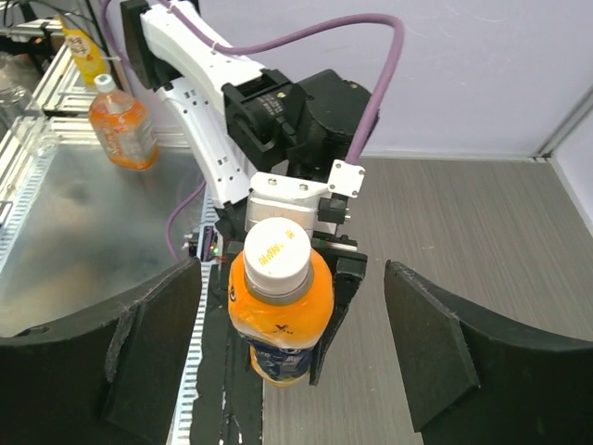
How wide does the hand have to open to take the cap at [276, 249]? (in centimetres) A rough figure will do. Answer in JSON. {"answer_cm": 3}
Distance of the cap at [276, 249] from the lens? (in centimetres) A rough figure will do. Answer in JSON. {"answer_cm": 16}
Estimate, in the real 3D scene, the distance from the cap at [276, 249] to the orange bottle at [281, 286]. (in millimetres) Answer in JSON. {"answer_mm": 18}
